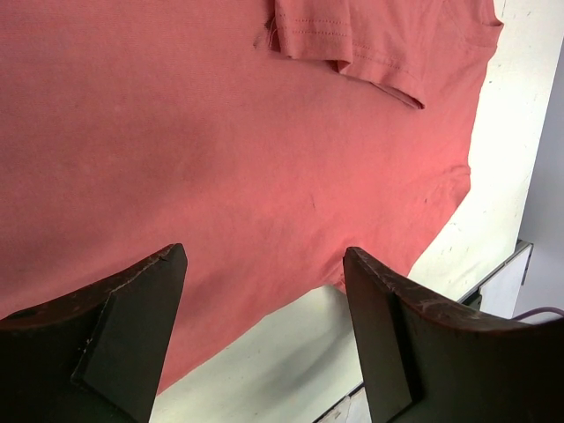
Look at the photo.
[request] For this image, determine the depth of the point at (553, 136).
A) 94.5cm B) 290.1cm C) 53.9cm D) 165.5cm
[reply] C)
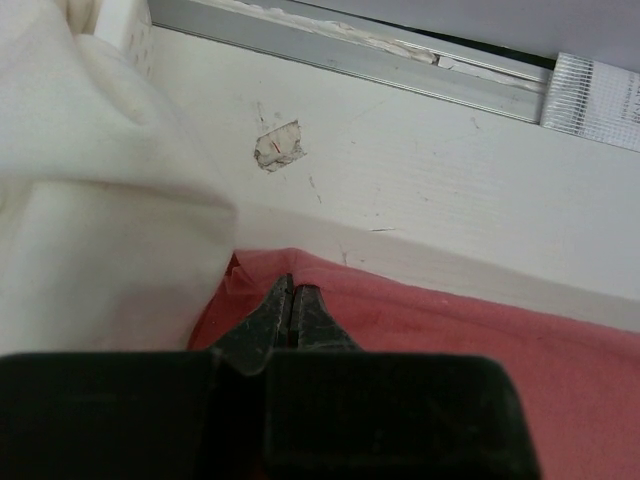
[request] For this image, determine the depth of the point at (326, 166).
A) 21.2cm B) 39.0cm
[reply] A)
